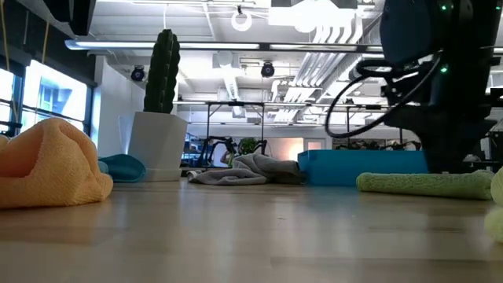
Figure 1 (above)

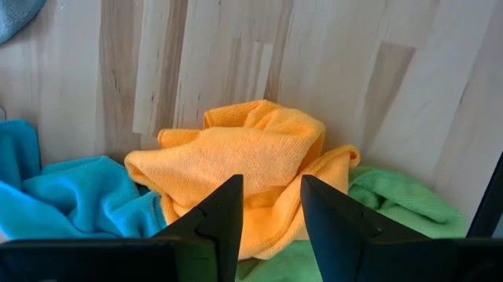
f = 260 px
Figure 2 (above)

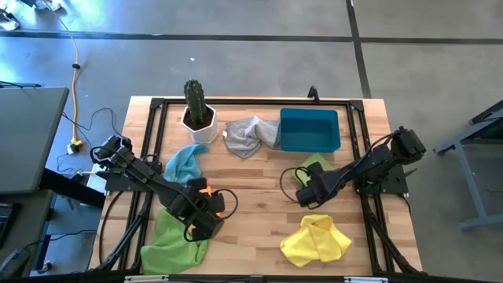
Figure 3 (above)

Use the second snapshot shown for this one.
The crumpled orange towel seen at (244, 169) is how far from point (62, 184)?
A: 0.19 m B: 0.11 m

A

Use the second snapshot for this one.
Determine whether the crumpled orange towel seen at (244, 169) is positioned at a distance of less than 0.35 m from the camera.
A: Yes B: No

A

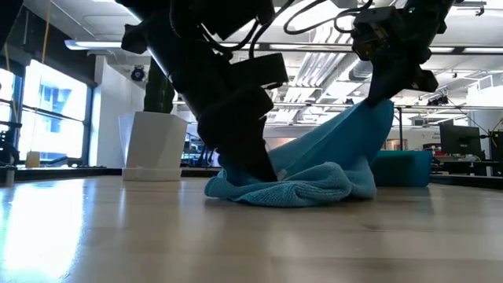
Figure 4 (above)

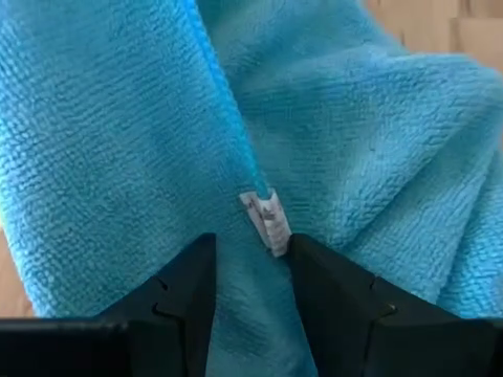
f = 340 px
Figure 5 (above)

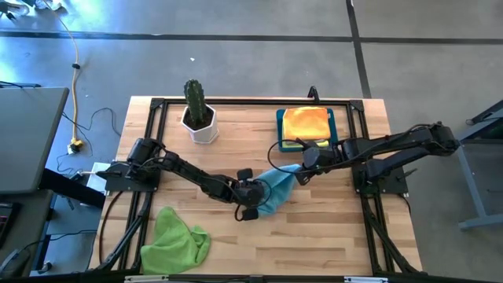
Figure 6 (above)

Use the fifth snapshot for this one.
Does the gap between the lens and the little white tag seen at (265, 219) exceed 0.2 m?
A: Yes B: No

B

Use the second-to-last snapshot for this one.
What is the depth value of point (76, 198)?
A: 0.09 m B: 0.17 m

A

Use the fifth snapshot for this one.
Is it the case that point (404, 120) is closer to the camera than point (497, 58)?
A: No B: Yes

B

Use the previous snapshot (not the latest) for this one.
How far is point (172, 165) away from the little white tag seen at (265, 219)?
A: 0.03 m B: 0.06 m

A

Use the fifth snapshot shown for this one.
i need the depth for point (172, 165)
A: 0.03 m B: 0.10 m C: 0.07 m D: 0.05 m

B

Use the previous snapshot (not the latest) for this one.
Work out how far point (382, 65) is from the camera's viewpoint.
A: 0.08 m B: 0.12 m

B

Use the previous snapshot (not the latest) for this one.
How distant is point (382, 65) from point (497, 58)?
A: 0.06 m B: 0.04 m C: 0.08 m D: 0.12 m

A

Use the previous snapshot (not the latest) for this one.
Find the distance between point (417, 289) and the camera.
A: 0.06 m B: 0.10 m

B

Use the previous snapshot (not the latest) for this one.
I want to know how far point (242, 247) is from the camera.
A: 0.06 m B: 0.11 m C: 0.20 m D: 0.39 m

B

